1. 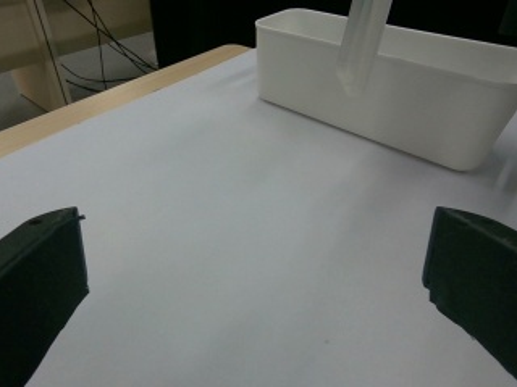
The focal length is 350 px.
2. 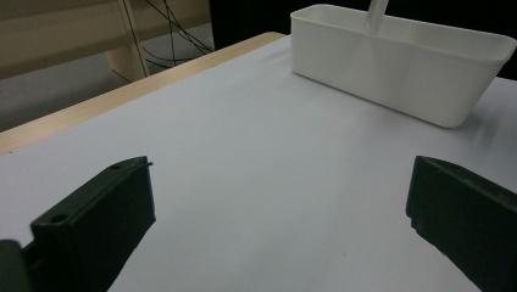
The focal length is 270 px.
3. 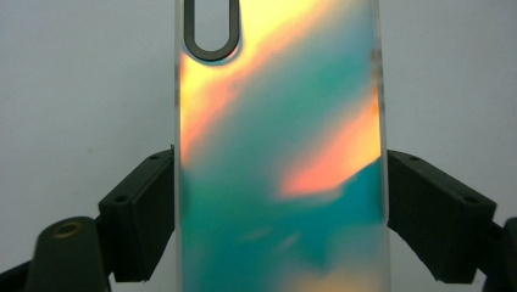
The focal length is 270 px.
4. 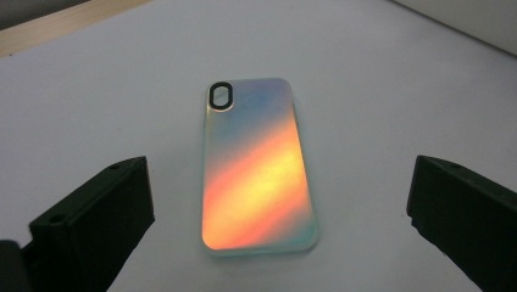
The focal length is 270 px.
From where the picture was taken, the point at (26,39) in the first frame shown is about 1367 millimeters away.
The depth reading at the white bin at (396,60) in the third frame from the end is 327 millimeters.
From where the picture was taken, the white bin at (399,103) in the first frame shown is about 353 millimeters away.
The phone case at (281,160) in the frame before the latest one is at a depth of 81 millimeters.
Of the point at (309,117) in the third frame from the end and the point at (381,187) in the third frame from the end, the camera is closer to the point at (381,187) in the third frame from the end.
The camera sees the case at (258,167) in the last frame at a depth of 194 millimeters.
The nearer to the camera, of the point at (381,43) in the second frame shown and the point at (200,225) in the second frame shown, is the point at (200,225) in the second frame shown.
